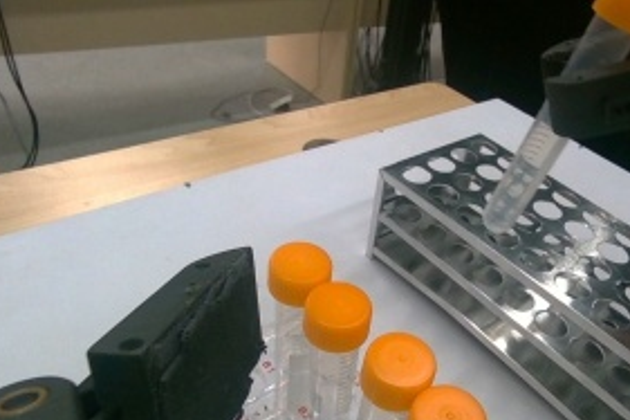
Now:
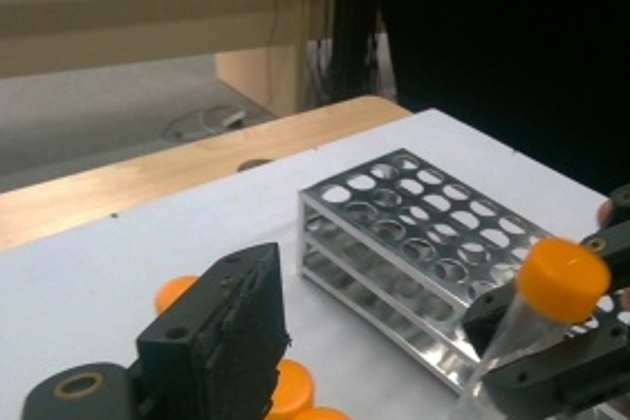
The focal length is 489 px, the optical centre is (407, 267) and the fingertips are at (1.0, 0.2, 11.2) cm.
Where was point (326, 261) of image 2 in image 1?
[399, 242]
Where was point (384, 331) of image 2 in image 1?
[456, 316]
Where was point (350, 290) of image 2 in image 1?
[419, 274]
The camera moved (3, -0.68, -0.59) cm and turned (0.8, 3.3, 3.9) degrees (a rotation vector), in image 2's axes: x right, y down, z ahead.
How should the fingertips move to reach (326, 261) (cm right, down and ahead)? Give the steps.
Same point in image 1: (399, 242)
Lens distortion: small
With the camera's turn undone = (399, 242) rotated by (-0.8, -3.3, -3.9) degrees = (369, 250)
Parallax in x = 369 − 326 = 43 px
Pixels from centre = 369 − 407 = -38 px
Depth = (focal length × move right − pixels from centre × move ahead) ÷ parallax = (489 × 3 − (-38) × (-0.59)) ÷ 43 = (1467 − 22.42) ÷ 43 = 1444.58 ÷ 43 = 33.6 cm
Right of the camera = (x − centre x) × depth ÷ focal length = (326 − 407) × 33.6 ÷ 489 = -5.6 cm
Down from the camera = (y − centre y) × depth ÷ focal length = (261 − 267) × 33.6 ÷ 489 = -0.4 cm
Offset = (right, down, depth) − fingertips = (-5.6, -0.4, 33.6) − (1.0, 0.2, 11.2) = (-6.6, -0.6, 22.4) cm
Is that point where the fingertips would close? no
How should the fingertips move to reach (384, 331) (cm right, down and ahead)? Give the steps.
Same point in image 1: (456, 316)
Lens distortion: small
With the camera's turn undone = (456, 316) rotated by (-0.8, -3.3, -3.9) degrees = (431, 320)
Parallax in x = 431 − 384 = 47 px
Pixels from centre = 431 − 407 = 24 px
Depth = (focal length × move right − pixels from centre × move ahead) ÷ parallax = (489 × 3 − 24 × (-0.59)) ÷ 47 = (1467 − (-14.16)) ÷ 47 = 1481.16 ÷ 47 = 31.5 cm
Right of the camera = (x − centre x) × depth ÷ focal length = (384 − 407) × 31.5 ÷ 489 = -1.5 cm
Down from the camera = (y − centre y) × depth ÷ focal length = (331 − 267) × 31.5 ÷ 489 = 4.1 cm
Offset = (right, down, depth) − fingertips = (-1.5, 4.1, 31.5) − (1.0, 0.2, 11.2) = (-2.5, 3.9, 20.3) cm
Is that point where the fingertips would close? no
